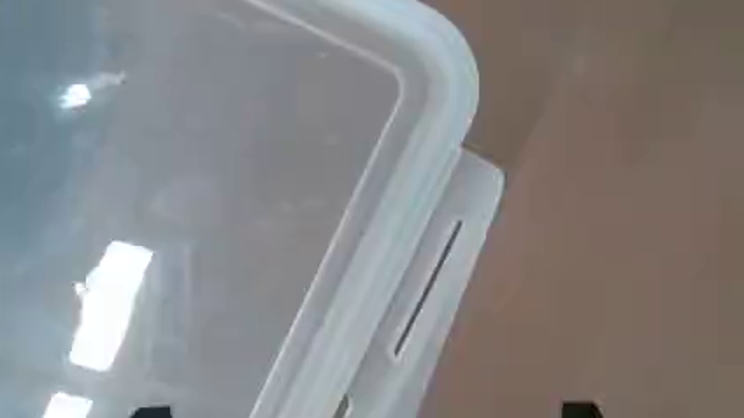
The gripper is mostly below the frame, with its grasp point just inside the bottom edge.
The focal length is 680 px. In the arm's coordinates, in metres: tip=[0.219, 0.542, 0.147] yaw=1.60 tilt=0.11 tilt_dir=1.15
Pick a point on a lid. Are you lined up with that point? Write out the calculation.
Lid: pixel (148, 185)
Where the gripper would land: (364, 297)
Offset right in the picture ≈ -0.084 m
Offset up in the picture ≈ 0.030 m
Picture right, in the arm's axes = (cos(yaw), sin(yaw)) = (cos(1.60), sin(1.60)) = (-0.029, 1.000)
Picture up, in the arm's axes = (-sin(yaw), cos(yaw)) = (-1.000, -0.029)
Move = offset right × picture right + offset up × picture up = -0.084 × (-0.029, 1.000) + 0.030 × (-1.000, -0.029) = (-0.028, -0.085) m
Goal = tip + move = (0.219, 0.542) + (-0.028, -0.085) = (0.191, 0.457) m
Distance to move = √((-0.028)² + (-0.085)²) = 0.089 m
Lined up (within 0.02 m)? 0.089 ≥ 0.02, so no
